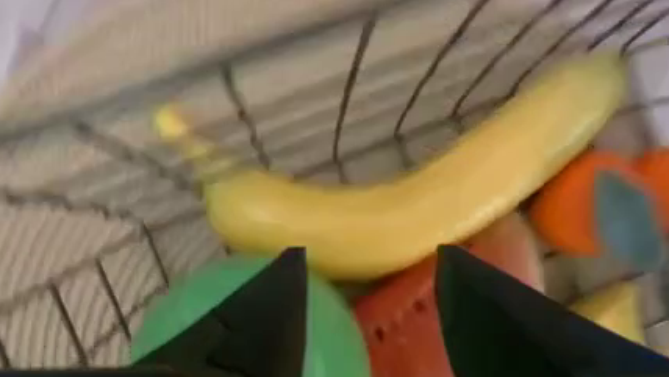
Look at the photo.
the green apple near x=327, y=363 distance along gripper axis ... 0.030 m.
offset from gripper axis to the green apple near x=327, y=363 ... 0.009 m left; 0.049 m down.
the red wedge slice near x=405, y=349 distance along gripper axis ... 0.057 m.
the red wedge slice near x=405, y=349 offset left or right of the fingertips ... 0.020 m right.
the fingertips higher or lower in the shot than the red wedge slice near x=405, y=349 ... Higher.
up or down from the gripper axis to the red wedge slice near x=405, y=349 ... Down.
